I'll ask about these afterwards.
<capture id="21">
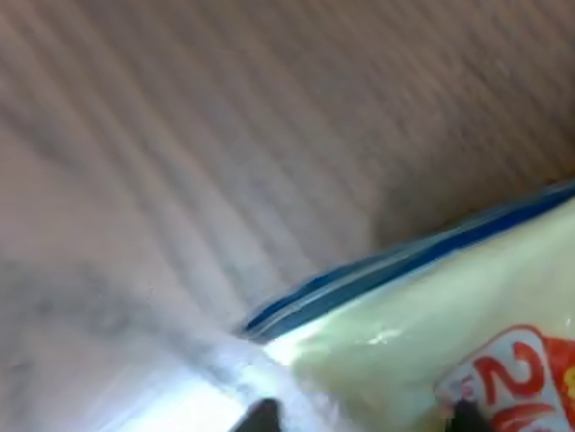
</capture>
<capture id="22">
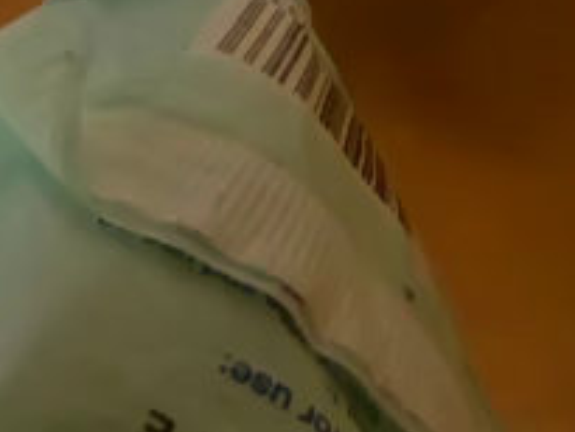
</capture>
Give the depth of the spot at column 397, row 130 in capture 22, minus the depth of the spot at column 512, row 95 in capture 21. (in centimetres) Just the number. 18.0
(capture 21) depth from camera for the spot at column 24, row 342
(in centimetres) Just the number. 13.6
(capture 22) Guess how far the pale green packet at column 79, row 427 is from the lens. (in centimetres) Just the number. 7.2
